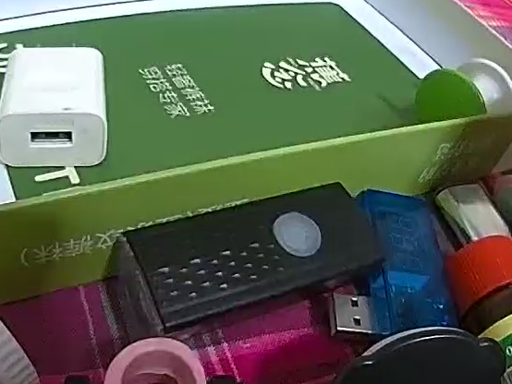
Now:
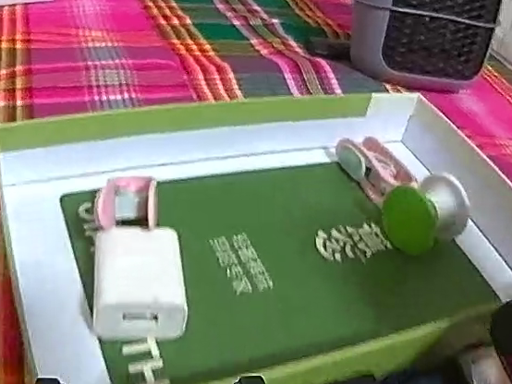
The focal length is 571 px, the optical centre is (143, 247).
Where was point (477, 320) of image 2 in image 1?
[457, 133]
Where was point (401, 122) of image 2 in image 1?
out of view
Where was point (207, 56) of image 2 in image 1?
out of view
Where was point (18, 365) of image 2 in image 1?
out of view
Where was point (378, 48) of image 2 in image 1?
out of view
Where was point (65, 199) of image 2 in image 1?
out of view
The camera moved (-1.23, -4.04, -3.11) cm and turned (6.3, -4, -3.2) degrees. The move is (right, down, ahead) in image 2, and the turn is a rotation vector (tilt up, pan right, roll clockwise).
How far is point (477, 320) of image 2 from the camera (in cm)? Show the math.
In image 1: (457, 133)
Lens distortion: too large to triangulate
Depth by eye: about 18.6 cm
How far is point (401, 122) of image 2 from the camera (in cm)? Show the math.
In image 1: out of view, so can't triangulate
Depth by eye: about 30.6 cm
